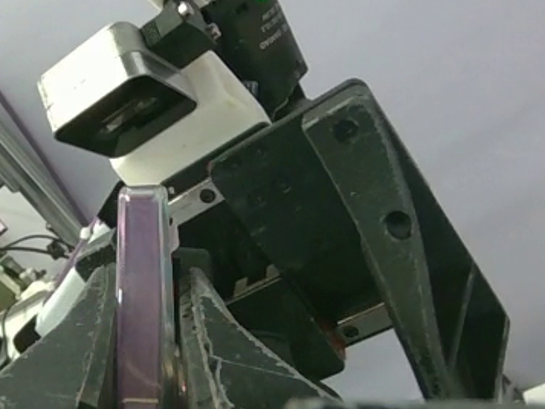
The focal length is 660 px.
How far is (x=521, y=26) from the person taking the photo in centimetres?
64.5

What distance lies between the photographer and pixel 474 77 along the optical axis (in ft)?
2.198

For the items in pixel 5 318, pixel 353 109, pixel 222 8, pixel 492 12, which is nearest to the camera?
pixel 353 109

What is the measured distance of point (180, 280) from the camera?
0.131 metres

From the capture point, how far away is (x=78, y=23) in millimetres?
706

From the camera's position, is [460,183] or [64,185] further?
[64,185]

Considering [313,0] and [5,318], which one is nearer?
[313,0]

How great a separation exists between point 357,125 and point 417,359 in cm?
7.1

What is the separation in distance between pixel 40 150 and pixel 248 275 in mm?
590

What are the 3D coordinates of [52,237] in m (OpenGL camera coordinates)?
(-0.272, -0.041, -0.784)

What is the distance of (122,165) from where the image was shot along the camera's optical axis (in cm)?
24.3

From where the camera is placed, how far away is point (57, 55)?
0.725m

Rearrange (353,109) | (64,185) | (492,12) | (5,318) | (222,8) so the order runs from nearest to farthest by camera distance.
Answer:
(353,109) → (222,8) → (492,12) → (5,318) → (64,185)

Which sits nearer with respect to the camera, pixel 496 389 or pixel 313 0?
pixel 496 389

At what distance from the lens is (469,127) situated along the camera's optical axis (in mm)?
691

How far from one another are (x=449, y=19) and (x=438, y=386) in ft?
1.716

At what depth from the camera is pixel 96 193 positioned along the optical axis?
78.4cm

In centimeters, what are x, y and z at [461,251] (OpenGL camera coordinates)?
(6.2, -1.6, -23.6)

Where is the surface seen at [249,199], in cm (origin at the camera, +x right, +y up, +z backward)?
(-0.9, 0.2, -23.5)

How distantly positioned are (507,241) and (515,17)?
229 mm

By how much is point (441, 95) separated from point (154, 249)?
59.4 cm

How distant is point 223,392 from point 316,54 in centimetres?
63.2

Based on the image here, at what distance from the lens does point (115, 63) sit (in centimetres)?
20.6
